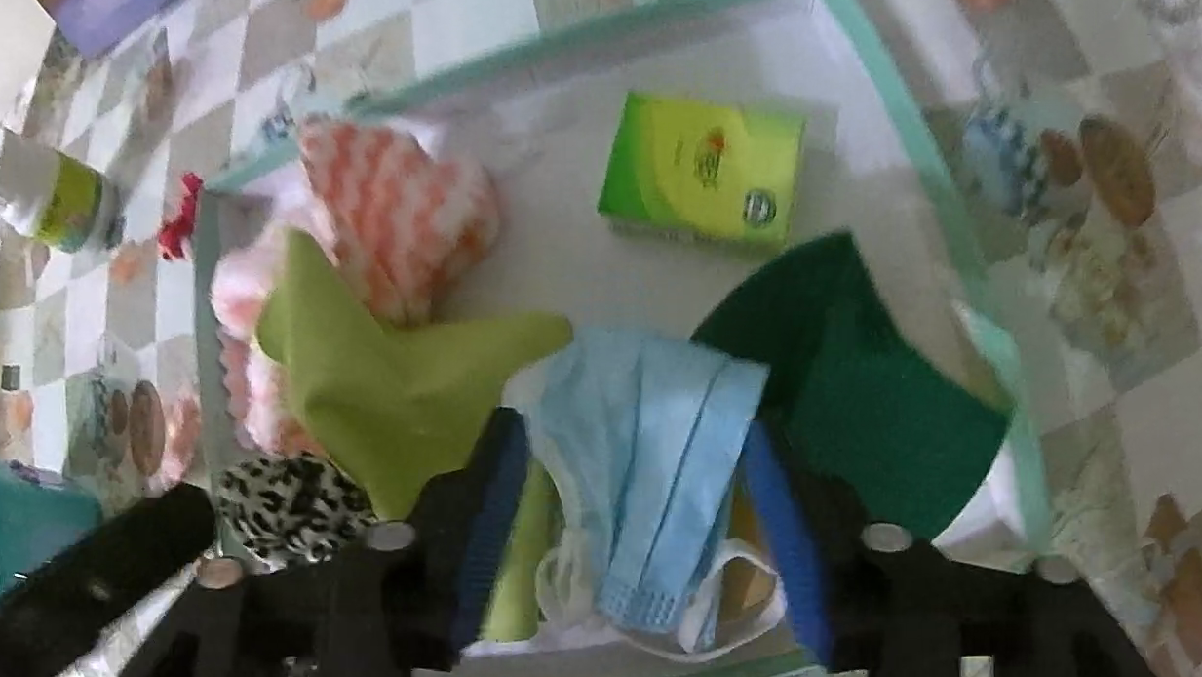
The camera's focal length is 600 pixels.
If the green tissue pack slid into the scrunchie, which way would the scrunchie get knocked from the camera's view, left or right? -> left
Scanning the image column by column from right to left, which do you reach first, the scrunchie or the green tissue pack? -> the green tissue pack
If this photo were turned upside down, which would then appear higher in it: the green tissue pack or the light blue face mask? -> the light blue face mask
